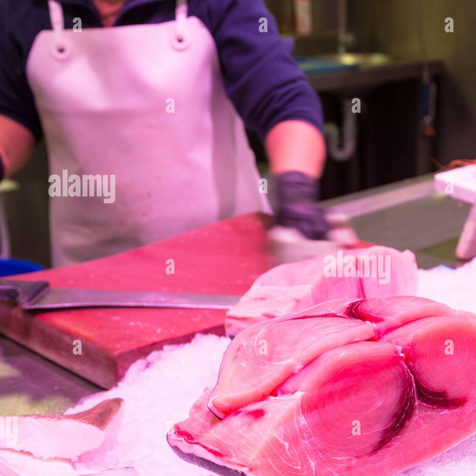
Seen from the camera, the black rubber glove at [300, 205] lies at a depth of seven feet.
